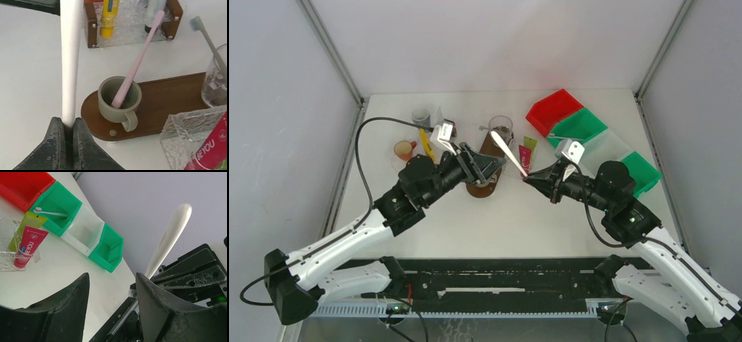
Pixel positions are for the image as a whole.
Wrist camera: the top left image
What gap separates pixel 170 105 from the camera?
487mm

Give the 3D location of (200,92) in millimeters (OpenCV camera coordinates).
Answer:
(150, 13, 510)

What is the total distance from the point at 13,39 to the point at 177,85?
0.362m

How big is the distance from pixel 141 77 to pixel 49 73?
0.182 m

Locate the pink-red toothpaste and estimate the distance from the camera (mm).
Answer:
(212, 146), 353 mm

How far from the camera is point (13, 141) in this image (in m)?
0.447

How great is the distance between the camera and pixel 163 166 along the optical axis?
44.6cm

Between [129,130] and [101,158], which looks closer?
[101,158]

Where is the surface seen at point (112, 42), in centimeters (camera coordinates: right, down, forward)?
(-0.5, -9.0, 59.8)

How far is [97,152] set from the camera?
0.316 feet

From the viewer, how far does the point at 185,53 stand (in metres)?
0.603

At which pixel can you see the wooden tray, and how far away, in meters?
[177, 98], 0.497 meters

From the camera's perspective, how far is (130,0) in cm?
59.2

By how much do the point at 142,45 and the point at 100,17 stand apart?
0.377 ft

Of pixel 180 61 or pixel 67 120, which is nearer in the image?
pixel 67 120

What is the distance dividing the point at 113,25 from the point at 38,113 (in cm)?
22.7

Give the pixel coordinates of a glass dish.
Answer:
(173, 136)

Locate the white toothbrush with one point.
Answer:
[72,35]

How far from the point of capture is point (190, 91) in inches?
20.09

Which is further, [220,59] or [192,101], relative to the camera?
[192,101]

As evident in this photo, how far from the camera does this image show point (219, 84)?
439mm
